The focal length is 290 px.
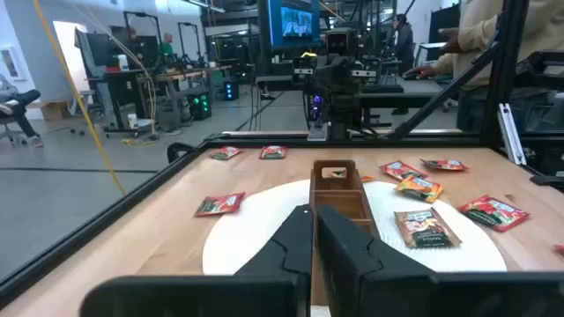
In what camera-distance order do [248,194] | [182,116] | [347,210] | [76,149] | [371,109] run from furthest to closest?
[182,116]
[76,149]
[371,109]
[248,194]
[347,210]

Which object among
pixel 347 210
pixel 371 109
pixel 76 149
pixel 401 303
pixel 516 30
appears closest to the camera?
pixel 401 303

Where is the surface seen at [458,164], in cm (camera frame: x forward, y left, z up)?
(57.2, -35.2, -0.6)

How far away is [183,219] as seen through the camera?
44.5 centimetres

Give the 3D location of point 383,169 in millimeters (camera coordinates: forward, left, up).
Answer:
(573, -200, -16)

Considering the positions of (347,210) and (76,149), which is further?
(76,149)

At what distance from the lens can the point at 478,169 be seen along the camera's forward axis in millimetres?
560

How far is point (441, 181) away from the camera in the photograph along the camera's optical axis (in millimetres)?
515

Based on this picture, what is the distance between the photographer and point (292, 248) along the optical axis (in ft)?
0.23

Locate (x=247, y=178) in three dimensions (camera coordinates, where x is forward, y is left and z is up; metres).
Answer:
(0.583, 0.076, -0.034)

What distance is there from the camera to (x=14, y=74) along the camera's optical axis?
4106mm

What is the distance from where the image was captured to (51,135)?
14.541 ft

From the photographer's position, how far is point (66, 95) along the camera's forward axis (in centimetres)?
467.9

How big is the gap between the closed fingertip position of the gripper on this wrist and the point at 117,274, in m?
0.33

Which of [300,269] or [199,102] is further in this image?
[199,102]

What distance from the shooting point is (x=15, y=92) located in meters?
3.70

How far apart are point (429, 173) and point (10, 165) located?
4.36m

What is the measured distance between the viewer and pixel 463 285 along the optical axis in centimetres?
3.5

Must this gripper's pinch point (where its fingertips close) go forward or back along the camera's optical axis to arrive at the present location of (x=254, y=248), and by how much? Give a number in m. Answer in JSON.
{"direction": "forward", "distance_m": 0.259}

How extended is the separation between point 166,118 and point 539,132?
4.36 m

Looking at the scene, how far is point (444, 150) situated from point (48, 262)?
2.491ft

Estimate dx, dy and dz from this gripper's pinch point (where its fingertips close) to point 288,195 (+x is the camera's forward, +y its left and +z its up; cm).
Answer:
(39.4, 0.3, -4.0)

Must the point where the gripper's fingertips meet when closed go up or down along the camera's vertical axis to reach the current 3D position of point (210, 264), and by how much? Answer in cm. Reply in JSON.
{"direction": "down", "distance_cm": 10.6}

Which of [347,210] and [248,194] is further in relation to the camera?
[248,194]

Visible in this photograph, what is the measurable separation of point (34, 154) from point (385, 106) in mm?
4332

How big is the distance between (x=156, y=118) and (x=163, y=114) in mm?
122

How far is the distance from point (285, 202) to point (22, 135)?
4.99 meters
